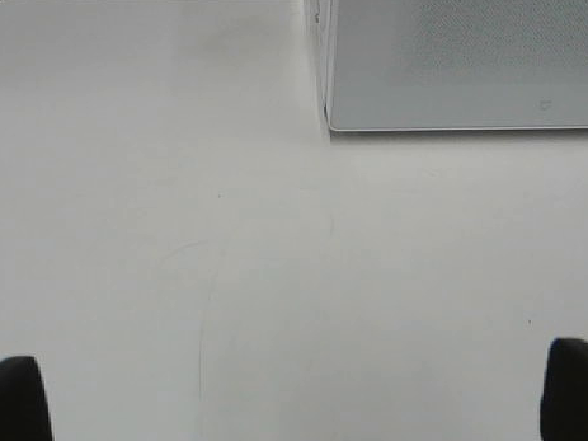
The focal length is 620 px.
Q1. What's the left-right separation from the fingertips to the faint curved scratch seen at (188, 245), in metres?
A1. Left: 0.076 m

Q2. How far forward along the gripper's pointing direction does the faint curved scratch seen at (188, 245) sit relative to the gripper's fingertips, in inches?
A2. 13.2 in

